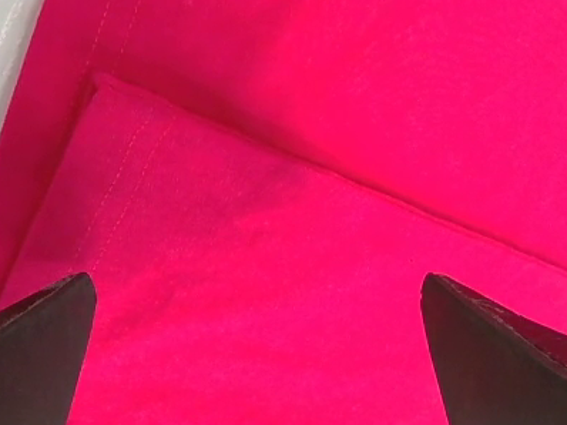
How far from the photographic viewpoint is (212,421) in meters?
0.199

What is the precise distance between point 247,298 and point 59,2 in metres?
0.105

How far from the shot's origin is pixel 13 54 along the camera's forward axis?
13.4 centimetres

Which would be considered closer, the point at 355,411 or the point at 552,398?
the point at 552,398

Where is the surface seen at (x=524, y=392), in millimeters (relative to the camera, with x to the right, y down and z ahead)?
(40, 30, 93)

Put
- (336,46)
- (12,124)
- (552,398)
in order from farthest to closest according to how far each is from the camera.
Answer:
(336,46)
(12,124)
(552,398)

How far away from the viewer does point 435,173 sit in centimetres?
20.5

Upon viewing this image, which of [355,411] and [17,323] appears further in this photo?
[355,411]

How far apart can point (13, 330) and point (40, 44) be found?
7.3 centimetres

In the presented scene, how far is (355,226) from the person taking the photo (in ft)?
0.642

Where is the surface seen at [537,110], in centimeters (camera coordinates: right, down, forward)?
(9.6, -3.8, 21.5)

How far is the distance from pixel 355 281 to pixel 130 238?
8.5cm

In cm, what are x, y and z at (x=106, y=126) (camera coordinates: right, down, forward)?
(-4.7, -2.3, 14.7)

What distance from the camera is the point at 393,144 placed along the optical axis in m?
0.193

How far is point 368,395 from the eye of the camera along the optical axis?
229 mm

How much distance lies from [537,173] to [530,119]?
25 millimetres

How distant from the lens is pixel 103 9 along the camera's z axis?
13.9cm

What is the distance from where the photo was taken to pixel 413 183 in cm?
20.3

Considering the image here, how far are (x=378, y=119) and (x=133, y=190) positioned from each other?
0.083m

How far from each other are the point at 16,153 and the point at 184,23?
5.6 centimetres

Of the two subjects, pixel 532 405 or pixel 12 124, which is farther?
pixel 12 124

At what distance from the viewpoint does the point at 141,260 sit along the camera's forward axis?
0.547 feet

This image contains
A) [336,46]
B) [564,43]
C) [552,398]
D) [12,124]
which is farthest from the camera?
[564,43]
